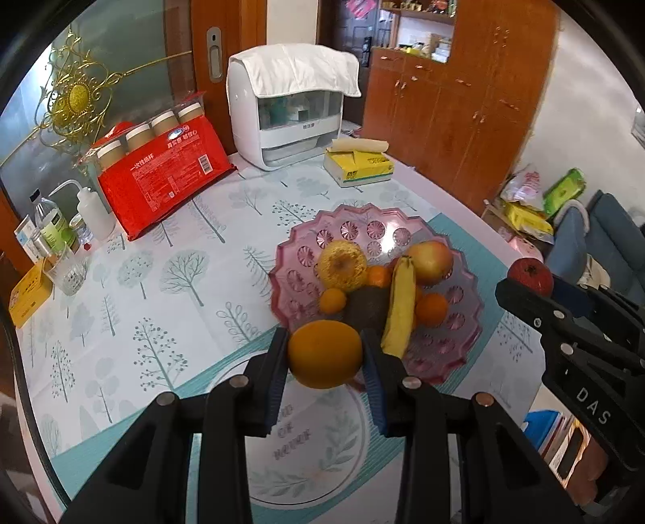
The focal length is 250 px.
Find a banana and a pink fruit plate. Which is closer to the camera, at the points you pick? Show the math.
Banana: at (397, 331), depth ≈ 25.1 cm
Pink fruit plate: at (383, 233), depth ≈ 38.1 cm
Depths: 25.1 < 38.1
Closer to the camera: banana
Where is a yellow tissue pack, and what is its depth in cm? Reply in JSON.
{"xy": [350, 168], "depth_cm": 48.7}
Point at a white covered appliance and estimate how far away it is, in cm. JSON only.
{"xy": [285, 91], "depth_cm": 38.2}
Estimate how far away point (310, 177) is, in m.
0.536
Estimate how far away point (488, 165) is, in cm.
133.5
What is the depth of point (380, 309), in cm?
28.4
